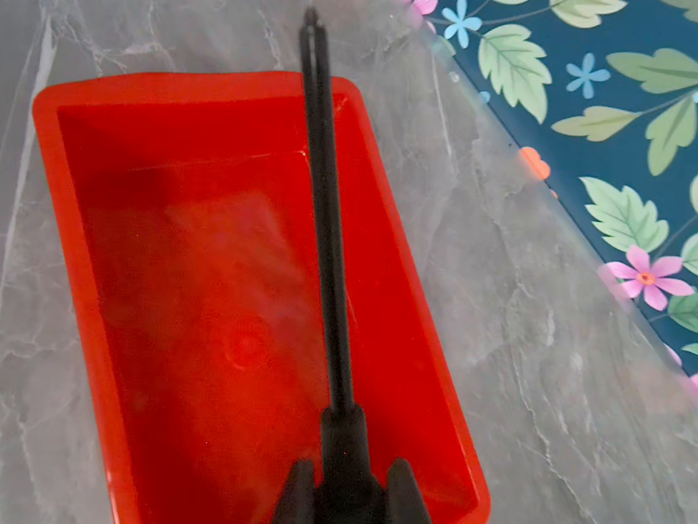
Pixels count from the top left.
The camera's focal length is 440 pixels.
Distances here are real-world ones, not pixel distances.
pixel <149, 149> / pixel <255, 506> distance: 15.3 centimetres
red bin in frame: Y
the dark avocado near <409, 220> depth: Not in view
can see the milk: N
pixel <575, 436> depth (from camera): 29.8 centimetres
